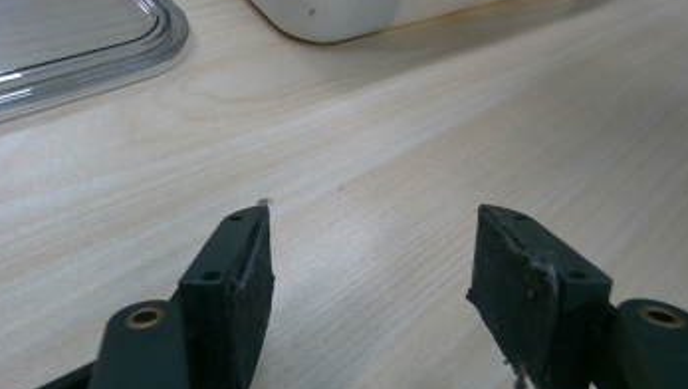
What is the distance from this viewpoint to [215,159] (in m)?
0.152

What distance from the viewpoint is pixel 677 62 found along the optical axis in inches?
11.41

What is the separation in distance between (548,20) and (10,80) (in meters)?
0.293

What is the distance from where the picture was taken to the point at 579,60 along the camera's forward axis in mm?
260

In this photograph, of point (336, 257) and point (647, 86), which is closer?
point (336, 257)

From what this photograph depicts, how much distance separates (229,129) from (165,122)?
23 millimetres

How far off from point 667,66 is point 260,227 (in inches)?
12.27

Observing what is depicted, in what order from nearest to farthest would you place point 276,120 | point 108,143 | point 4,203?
1. point 4,203
2. point 108,143
3. point 276,120

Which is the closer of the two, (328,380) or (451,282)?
(328,380)

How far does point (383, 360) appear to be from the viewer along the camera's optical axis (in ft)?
0.399

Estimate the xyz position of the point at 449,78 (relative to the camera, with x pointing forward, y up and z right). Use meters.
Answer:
(0.216, 0.058, 0.052)

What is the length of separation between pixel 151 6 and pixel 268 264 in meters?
0.154

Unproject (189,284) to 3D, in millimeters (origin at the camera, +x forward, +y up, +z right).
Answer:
(67, -14, -24)

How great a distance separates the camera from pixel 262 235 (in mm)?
89

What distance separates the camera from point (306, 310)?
0.411 feet

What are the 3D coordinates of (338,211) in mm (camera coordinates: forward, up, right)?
(150, -6, -2)

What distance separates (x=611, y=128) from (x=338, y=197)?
6.30 inches

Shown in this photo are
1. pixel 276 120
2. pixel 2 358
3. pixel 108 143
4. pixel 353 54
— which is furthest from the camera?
pixel 353 54

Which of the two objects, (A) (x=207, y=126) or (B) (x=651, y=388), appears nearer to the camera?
(B) (x=651, y=388)

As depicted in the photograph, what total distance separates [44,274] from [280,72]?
11.9 cm

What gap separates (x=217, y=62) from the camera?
18.3 centimetres

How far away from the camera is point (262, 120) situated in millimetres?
169

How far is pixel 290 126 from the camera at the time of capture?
17.0 cm
